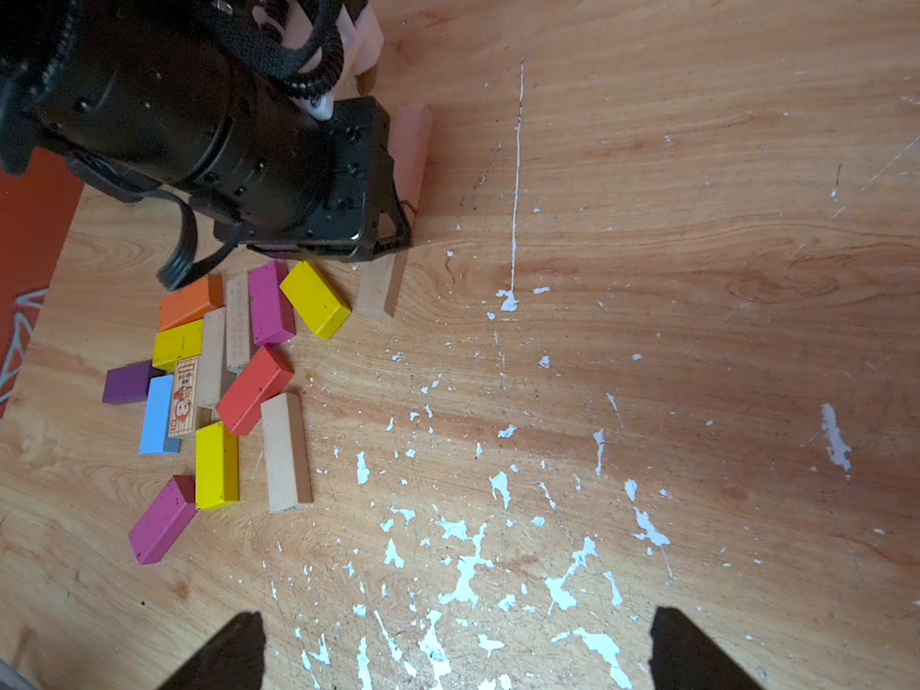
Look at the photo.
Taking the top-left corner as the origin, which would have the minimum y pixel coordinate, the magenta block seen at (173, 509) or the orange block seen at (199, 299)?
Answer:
the orange block
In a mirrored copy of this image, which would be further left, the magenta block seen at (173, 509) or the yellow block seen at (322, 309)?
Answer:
the yellow block
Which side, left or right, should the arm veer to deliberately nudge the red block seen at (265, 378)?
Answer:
left
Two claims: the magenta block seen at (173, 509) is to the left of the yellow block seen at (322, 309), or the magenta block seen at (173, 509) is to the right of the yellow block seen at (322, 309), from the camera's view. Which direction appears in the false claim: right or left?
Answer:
right
